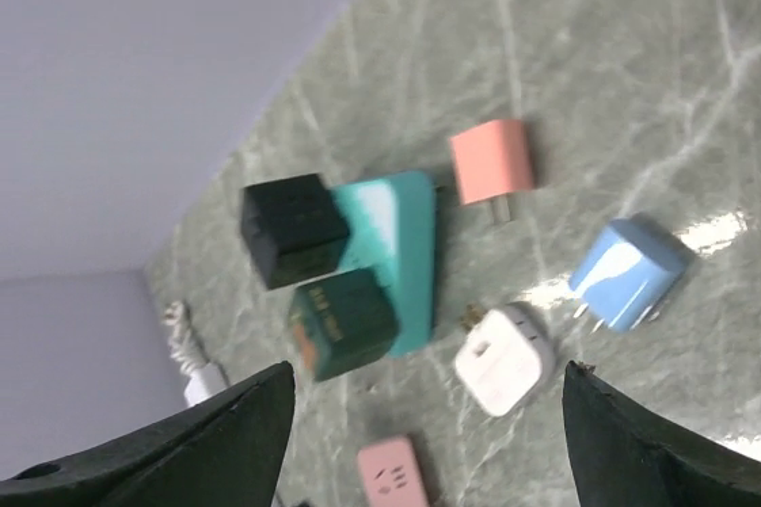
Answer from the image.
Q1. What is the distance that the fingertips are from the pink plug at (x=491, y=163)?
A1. 193 millimeters.

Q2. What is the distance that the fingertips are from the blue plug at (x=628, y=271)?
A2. 153 millimeters.

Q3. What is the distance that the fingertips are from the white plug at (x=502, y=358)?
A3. 201 millimeters.

